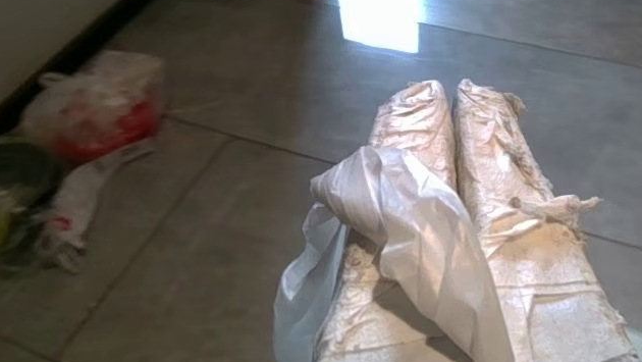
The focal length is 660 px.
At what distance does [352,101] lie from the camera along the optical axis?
1100mm

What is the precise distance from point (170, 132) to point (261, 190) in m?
0.215

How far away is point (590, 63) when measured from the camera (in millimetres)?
1082

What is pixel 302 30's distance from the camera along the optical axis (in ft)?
4.102

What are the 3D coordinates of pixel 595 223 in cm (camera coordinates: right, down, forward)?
(37.6, 5.9, 87.2)

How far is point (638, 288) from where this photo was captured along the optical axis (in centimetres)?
80.1

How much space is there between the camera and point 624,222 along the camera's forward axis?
86.6 cm

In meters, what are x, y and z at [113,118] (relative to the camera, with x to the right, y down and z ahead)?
(-0.313, -0.096, 1.030)

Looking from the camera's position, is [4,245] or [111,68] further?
[111,68]

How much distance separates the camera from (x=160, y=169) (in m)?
1.057

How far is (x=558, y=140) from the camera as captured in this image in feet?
3.217

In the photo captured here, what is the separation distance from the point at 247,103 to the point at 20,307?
0.453m

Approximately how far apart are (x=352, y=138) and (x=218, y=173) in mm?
215

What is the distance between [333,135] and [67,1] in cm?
54.9

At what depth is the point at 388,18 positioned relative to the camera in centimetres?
124.1

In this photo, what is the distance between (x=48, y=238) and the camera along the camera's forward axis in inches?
37.36

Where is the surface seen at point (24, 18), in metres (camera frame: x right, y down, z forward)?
(-0.492, -0.273, 1.136)

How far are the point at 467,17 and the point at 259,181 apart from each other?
518mm

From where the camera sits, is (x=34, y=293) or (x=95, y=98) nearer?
(x=34, y=293)

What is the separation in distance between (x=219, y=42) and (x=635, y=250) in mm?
820
